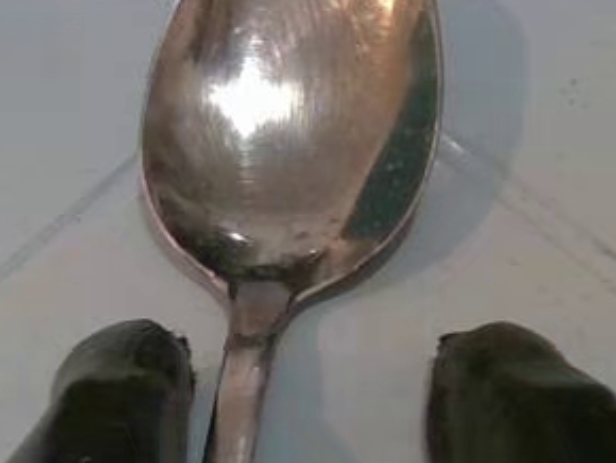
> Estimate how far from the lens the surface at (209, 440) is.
10.1 centimeters.
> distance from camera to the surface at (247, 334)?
10.9 centimeters.
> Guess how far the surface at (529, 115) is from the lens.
12.4 centimeters.
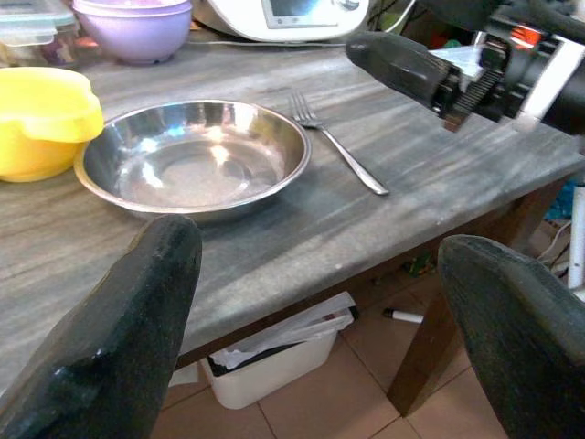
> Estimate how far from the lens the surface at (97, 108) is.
24.6 centimeters.
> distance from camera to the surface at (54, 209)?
24.7 centimeters.
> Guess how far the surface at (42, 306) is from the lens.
19.0 centimeters.
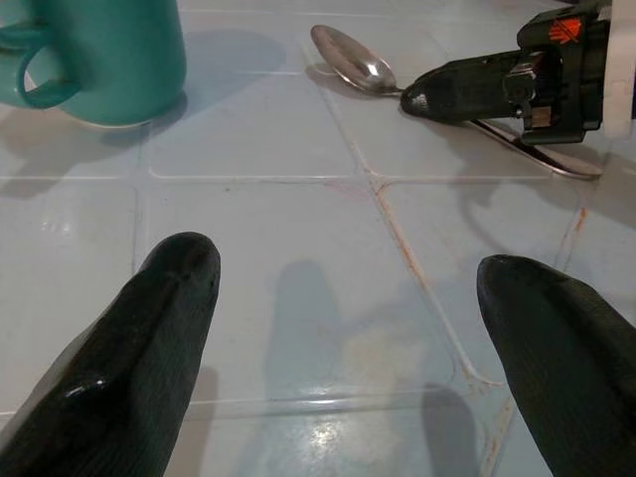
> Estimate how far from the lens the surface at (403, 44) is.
30.9 centimeters.
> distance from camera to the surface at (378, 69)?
25.7 centimeters.
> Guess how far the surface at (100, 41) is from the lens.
17.2 centimeters.
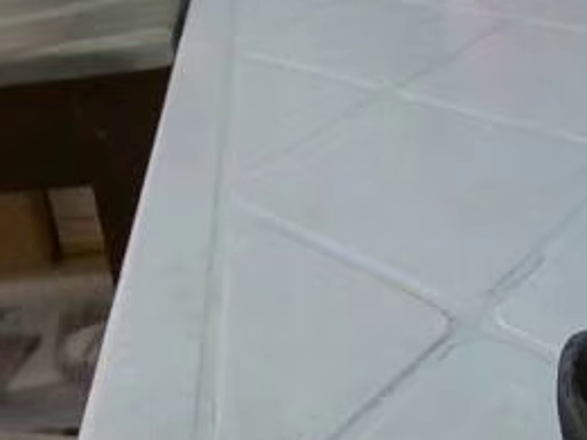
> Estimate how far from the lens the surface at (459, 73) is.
40.6 centimeters.
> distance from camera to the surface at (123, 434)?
20.8 centimeters.
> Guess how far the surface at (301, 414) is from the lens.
21.1 centimeters.
